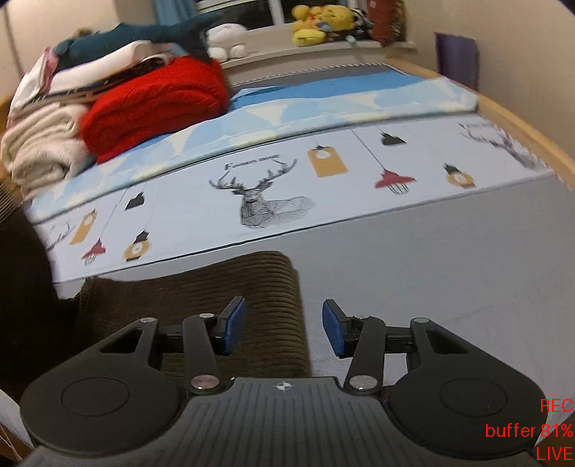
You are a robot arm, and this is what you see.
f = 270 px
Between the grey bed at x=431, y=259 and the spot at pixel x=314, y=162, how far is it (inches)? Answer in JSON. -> {"estimate_in": 12.6}
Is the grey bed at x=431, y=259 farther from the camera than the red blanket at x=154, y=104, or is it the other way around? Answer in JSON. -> {"estimate": "red blanket"}
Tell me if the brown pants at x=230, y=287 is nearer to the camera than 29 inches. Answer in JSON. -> {"estimate": true}
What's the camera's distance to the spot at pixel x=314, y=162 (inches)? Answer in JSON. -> {"estimate_in": 21.3}
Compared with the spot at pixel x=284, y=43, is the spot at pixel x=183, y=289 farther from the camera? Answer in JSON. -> {"estimate": false}
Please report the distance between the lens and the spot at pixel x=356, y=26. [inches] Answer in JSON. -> {"estimate_in": 43.4}
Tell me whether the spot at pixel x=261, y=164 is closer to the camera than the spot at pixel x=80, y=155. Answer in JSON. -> {"estimate": true}
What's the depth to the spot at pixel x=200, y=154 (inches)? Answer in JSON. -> {"estimate_in": 26.2}
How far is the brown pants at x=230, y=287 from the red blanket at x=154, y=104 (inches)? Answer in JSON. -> {"estimate_in": 31.7}
